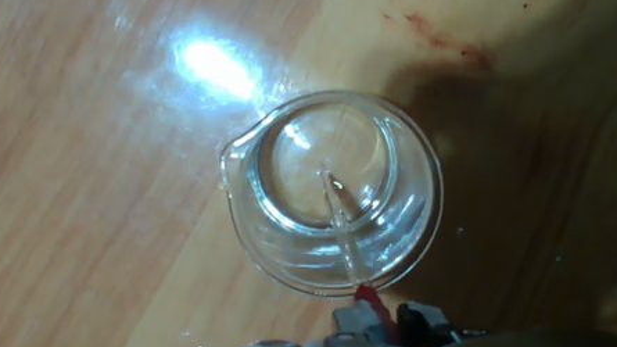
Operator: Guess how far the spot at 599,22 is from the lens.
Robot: 33.0 cm
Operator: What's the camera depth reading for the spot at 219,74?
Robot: 32.8 cm
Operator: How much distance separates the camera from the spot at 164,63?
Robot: 32.6 cm
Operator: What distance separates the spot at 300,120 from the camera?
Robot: 32.8 cm
